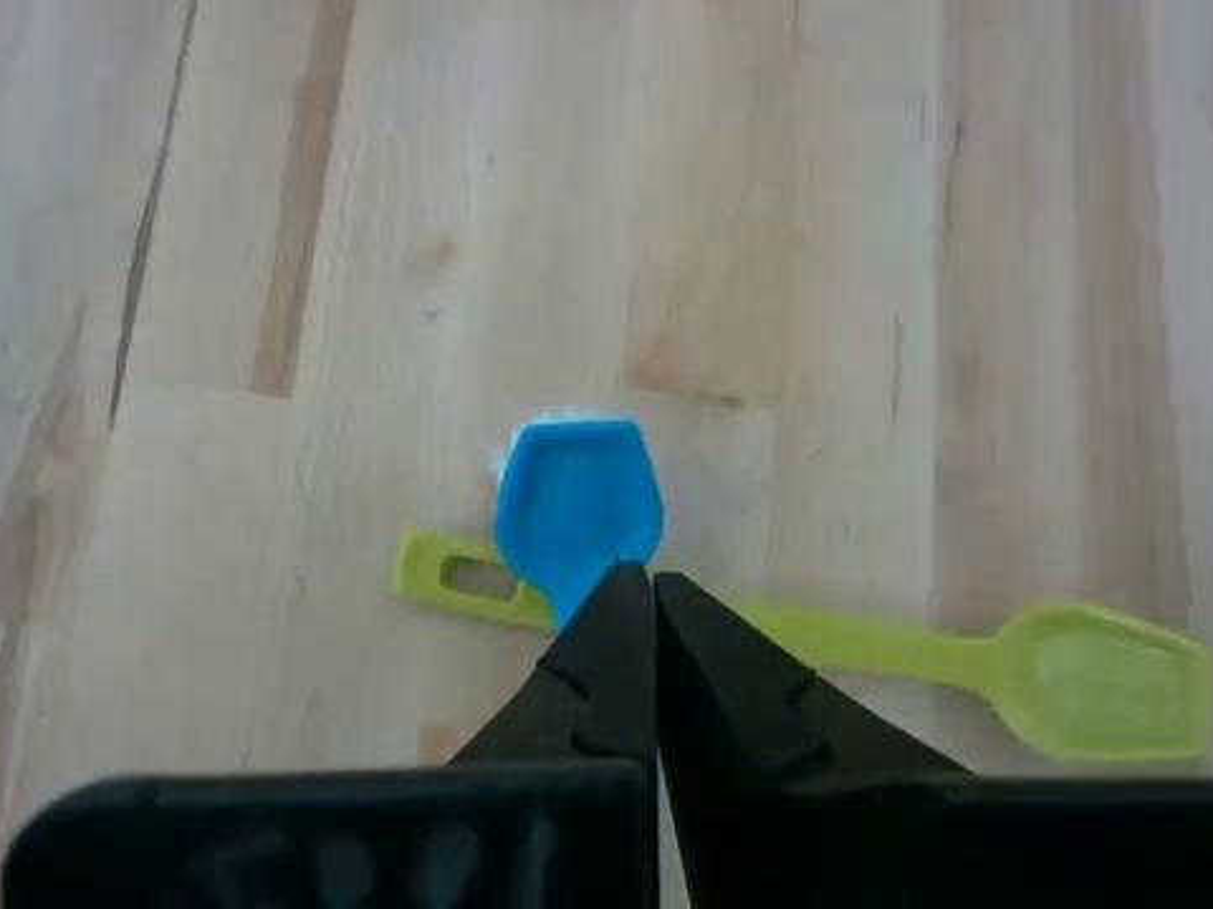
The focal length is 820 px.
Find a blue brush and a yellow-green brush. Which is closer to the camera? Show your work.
Blue brush: pixel (577, 508), depth ~ 18.8 cm
Yellow-green brush: pixel (880, 650), depth ~ 21.2 cm
Comparison: 18.8 < 21.2
Closer: blue brush
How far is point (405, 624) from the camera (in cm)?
21.0
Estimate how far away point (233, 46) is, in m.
0.231
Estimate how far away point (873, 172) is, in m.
0.243
